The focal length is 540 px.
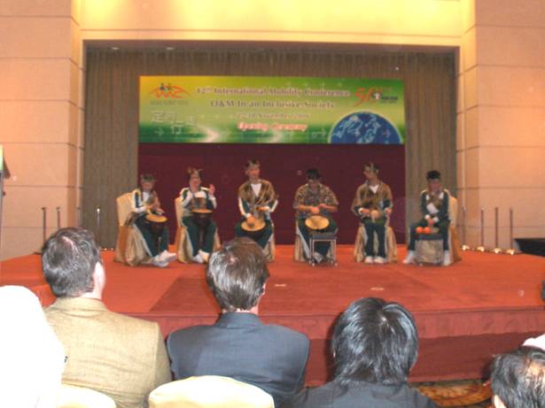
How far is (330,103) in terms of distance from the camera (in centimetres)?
952

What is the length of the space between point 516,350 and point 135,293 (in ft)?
11.9

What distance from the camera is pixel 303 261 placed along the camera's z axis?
22.6ft

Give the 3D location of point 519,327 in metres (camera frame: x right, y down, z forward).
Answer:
(1.67, 0.84, 3.67)

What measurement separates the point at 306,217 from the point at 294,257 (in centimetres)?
57

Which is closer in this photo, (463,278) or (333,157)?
(463,278)

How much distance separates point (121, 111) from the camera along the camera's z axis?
9.75 metres

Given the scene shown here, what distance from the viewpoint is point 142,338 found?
5.32ft

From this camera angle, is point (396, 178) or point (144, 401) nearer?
point (144, 401)

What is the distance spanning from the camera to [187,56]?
9.70 metres

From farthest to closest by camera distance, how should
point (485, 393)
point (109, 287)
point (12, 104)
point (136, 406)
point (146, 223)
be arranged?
point (12, 104) > point (146, 223) > point (109, 287) > point (485, 393) > point (136, 406)

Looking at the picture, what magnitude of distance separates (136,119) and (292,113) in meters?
2.82

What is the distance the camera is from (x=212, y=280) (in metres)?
1.88

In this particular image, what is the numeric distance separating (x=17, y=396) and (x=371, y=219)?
613 cm

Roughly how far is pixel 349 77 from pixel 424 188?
2458 mm

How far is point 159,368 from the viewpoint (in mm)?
1656

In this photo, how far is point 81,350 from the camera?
157cm

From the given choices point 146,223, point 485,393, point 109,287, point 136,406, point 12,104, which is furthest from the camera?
point 12,104

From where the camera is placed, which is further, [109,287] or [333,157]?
[333,157]

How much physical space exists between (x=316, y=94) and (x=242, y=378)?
8296 millimetres

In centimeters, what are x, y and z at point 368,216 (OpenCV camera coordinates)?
(121, 16, 684)

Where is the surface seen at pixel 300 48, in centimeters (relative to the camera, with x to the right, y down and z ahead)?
(50, -277, 963)

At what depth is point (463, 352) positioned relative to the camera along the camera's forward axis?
3.64 metres
